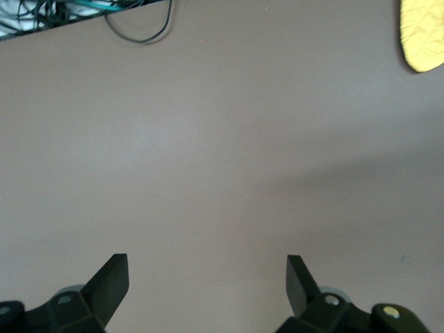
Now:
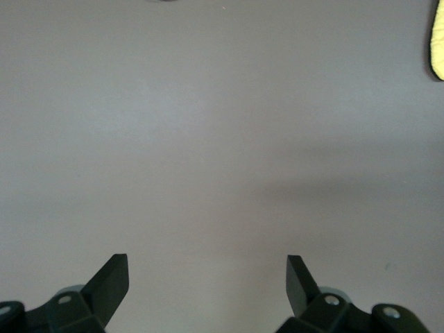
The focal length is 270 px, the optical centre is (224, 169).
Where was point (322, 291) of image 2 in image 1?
on the gripper
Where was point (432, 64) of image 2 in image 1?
[406, 59]
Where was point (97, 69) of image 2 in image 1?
[95, 114]
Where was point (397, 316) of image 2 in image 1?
on the gripper
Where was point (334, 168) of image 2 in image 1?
[332, 171]
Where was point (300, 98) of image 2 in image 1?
[288, 111]
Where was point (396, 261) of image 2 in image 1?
[410, 252]
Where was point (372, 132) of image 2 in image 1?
[362, 131]
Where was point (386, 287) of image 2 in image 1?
[405, 279]
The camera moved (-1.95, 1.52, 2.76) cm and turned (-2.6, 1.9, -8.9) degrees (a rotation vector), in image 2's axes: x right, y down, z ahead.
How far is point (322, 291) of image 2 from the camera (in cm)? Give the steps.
In image 1: it moves with the camera, so can't triangulate
Depth ~ 11.5 cm
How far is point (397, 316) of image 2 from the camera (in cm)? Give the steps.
In image 1: it moves with the camera, so can't triangulate
Depth ~ 9.4 cm
